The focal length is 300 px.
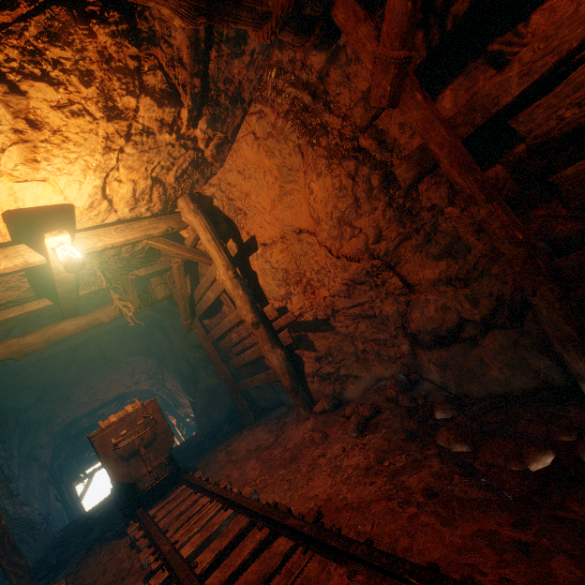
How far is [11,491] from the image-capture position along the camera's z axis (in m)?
7.05

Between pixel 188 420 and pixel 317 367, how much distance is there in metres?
10.2

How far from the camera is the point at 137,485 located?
14.6 ft

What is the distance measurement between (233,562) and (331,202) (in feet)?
12.3

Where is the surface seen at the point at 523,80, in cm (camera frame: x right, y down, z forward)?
(152, -139, 199)

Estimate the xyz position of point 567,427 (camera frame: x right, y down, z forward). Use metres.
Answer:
(1.88, 0.92, 2.07)

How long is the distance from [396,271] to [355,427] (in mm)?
1899

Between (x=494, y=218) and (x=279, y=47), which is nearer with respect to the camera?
(x=494, y=218)

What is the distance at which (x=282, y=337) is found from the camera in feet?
16.5

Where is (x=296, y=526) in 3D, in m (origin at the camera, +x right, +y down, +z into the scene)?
(0.03, 1.76, 2.25)

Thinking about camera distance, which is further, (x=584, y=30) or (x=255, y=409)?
(x=255, y=409)

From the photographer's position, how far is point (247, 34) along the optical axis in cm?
326

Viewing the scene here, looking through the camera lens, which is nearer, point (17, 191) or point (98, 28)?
point (98, 28)

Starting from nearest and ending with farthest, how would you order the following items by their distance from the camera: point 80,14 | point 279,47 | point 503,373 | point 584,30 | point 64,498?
point 584,30 < point 80,14 < point 503,373 < point 279,47 < point 64,498

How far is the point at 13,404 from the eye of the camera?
30.3 ft

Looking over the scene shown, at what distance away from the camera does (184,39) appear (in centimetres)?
290

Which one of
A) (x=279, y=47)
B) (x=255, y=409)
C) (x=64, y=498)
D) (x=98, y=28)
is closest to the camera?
(x=98, y=28)

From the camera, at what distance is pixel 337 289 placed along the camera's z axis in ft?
14.5

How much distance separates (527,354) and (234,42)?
14.3 ft

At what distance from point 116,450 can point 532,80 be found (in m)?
6.18

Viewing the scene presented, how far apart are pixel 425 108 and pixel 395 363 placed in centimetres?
317

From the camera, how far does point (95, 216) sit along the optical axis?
4533mm

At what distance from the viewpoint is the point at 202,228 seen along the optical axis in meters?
5.15
